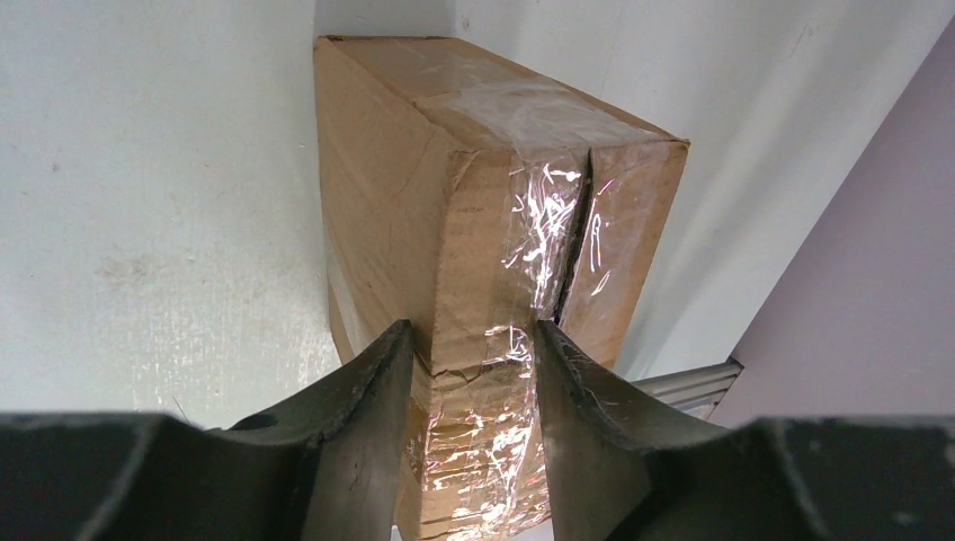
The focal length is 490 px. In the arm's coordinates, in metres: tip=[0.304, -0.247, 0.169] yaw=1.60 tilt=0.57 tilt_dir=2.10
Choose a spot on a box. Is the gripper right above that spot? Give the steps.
Box: at (499, 180)
Going straight down, the gripper lands at: (472, 329)
Error right in the picture ≈ 0.004 m
Error up in the picture ≈ 0.052 m
Picture right, in the arm's axes = (cos(yaw), sin(yaw)) = (cos(1.60), sin(1.60)) = (-0.029, 1.000)
Picture up, in the arm's axes = (-sin(yaw), cos(yaw)) = (-1.000, -0.029)
Move = error right × picture right + error up × picture up = 0.004 × (-0.029, 1.000) + 0.052 × (-1.000, -0.029) = (-0.052, 0.002) m
Goal = tip + move = (0.304, -0.247) + (-0.052, 0.002) = (0.252, -0.245) m
Distance to move = √((-0.052)² + 0.002²) = 0.052 m
Lined up (within 0.02 m)? 0.052 ≥ 0.02, so no
